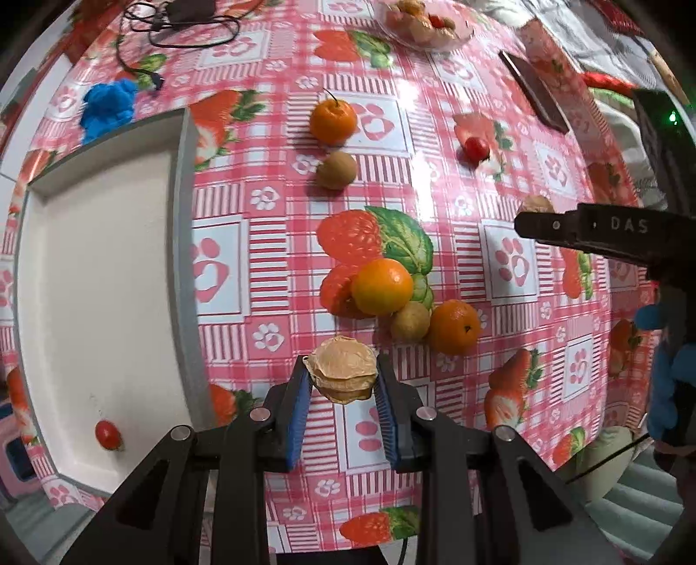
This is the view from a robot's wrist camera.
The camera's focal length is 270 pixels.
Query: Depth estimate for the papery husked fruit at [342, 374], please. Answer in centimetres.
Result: 10.4 centimetres.
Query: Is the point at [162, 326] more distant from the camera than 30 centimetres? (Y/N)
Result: N
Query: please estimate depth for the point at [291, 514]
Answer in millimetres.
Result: I'd estimate 160 millimetres.
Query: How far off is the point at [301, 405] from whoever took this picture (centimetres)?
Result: Looks like 9.3 centimetres.
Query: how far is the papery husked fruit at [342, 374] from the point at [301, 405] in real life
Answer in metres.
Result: Roughly 0.021 metres in a straight line.
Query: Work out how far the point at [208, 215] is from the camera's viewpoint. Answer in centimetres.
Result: 16.3 centimetres, roughly.
